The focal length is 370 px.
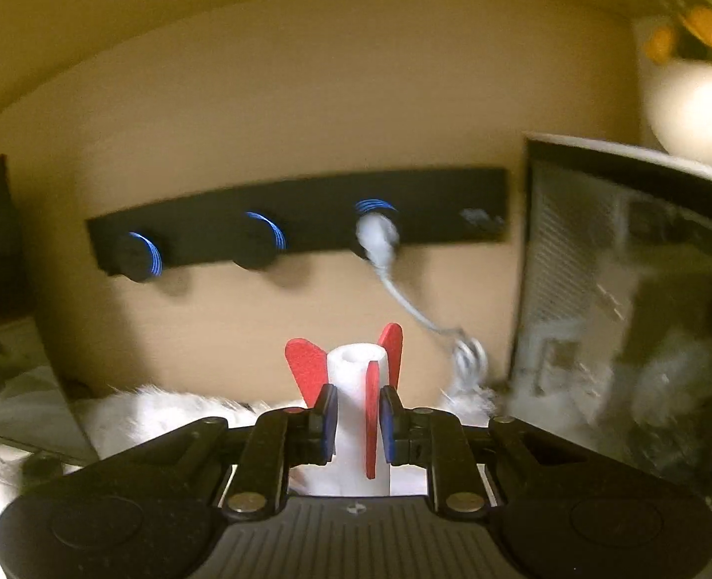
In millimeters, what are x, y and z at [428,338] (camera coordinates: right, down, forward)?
(92, 62, 460)

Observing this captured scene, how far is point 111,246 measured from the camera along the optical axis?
1.305 feet

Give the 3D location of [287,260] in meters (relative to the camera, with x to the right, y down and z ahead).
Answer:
(-0.078, -0.033, 0.419)

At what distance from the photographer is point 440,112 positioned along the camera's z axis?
33.9cm

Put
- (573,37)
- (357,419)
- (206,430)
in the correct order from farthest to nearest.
(573,37), (357,419), (206,430)

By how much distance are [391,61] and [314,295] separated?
27.5cm

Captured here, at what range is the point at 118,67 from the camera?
0.31m

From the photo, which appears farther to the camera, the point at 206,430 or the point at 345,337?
the point at 345,337

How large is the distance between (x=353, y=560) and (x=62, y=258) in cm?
55.8

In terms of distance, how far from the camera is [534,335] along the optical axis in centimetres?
35.9

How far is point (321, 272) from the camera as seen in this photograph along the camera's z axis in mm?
425

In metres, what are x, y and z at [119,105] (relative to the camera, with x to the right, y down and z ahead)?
(-0.272, -0.216, 0.328)

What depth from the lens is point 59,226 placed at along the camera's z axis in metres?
0.39

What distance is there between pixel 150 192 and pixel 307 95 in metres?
0.21

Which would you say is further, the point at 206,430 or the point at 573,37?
the point at 573,37

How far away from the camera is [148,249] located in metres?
0.38

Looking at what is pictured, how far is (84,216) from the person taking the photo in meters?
0.38

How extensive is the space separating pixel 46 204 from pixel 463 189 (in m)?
0.54

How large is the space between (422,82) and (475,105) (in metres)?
0.06

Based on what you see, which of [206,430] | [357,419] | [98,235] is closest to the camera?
[206,430]

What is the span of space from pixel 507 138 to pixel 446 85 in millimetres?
85

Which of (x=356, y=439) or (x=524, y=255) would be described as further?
(x=524, y=255)

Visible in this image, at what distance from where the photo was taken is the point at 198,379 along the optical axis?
0.48m
